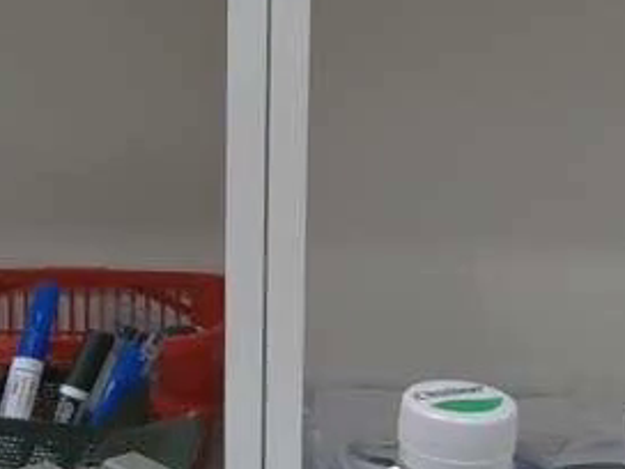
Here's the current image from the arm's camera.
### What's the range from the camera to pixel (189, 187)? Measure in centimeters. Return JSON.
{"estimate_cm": 66.7}

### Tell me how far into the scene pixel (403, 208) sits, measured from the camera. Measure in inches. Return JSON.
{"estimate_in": 26.6}

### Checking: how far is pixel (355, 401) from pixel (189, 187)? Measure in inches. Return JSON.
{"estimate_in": 7.8}

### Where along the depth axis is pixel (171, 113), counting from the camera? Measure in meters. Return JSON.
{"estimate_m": 0.657}

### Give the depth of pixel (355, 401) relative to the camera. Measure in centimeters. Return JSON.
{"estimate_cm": 66.5}

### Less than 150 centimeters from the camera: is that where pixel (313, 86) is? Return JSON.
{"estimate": true}

